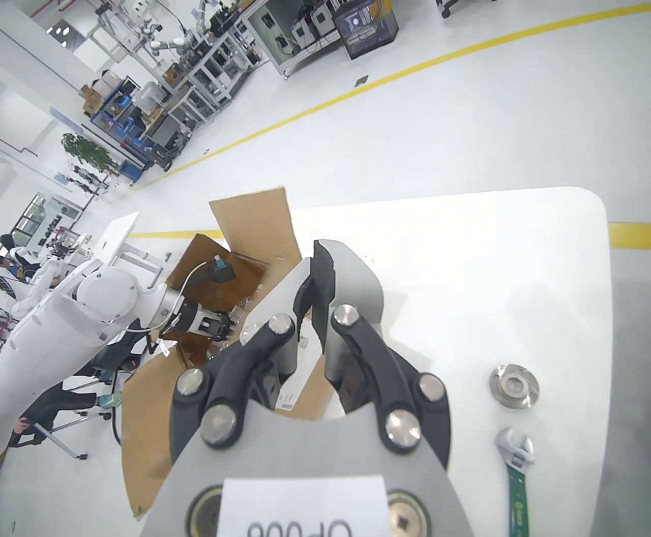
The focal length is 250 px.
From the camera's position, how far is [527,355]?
311 mm

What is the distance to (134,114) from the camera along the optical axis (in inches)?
198.14

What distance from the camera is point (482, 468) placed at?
28.5 centimetres

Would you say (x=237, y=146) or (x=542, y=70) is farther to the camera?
(x=237, y=146)

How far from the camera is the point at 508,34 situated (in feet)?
4.766

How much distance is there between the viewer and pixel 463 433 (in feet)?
1.032

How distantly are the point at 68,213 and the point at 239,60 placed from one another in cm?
497.5

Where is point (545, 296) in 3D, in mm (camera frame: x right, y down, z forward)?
(331, 54, 329)

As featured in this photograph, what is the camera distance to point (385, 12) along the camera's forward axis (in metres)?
2.090

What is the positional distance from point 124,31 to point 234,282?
249.51 inches

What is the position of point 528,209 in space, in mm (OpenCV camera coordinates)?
(360, -83, 390)

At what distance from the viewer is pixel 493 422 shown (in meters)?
0.300

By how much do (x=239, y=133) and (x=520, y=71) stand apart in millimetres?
3232

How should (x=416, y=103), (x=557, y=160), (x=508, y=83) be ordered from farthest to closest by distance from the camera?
(x=416, y=103) > (x=508, y=83) > (x=557, y=160)

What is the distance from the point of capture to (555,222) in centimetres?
35.8

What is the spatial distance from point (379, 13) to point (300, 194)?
1.894m

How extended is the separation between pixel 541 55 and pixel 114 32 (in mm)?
6294

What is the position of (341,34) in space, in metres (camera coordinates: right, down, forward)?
(0.253, -2.258, 2.325)

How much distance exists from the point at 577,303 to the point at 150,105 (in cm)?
666.3

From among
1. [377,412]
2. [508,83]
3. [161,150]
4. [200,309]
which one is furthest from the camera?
[161,150]

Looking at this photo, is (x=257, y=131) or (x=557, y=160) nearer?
(x=557, y=160)

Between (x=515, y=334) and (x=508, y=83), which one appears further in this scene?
(x=508, y=83)

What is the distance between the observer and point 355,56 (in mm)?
2421
